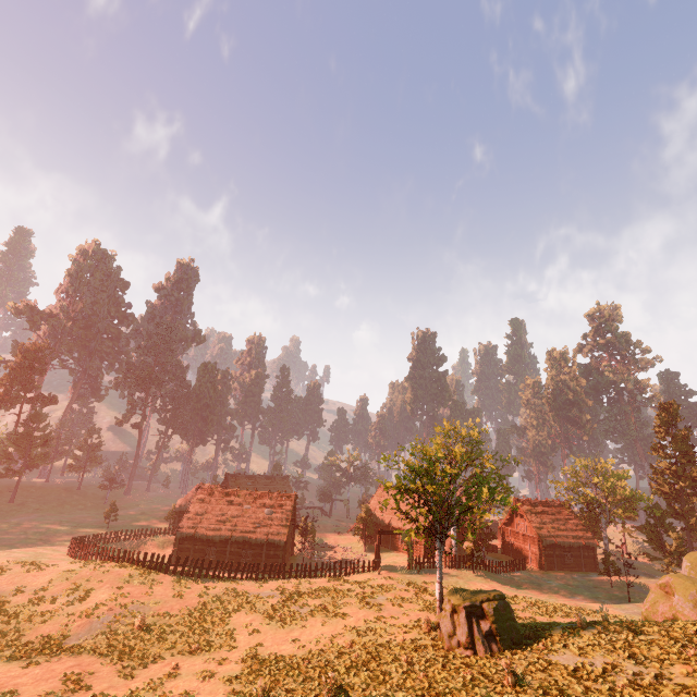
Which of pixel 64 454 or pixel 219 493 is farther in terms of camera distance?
pixel 64 454

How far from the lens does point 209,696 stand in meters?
14.3

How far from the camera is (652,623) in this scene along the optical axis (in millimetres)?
16312

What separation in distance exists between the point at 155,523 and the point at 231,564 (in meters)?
31.2

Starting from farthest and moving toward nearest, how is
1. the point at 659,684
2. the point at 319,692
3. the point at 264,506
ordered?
the point at 264,506, the point at 319,692, the point at 659,684

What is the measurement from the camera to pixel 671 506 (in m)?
48.3

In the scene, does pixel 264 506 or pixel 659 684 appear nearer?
pixel 659 684

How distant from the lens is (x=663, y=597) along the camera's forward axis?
2084 centimetres

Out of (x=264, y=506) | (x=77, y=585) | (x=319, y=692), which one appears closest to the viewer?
(x=319, y=692)

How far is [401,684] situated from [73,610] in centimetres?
2002

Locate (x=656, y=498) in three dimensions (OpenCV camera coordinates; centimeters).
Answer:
(6770, 3295, 7669)

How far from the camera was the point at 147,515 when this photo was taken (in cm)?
5634

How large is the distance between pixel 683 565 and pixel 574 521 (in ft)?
81.1

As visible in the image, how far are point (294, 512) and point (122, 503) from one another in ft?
128

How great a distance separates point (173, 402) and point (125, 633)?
6276cm

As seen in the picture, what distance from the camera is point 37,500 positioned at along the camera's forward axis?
56031 millimetres

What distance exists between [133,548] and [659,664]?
4831cm

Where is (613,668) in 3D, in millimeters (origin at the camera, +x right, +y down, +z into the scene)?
(9738, 11737, 12797)

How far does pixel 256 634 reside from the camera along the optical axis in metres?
20.8

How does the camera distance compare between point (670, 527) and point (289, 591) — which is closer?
point (289, 591)

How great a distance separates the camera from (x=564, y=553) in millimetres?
44844

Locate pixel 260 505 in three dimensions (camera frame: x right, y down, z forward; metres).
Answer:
(-10.74, 19.28, 42.69)

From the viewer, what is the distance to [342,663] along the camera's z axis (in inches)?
644
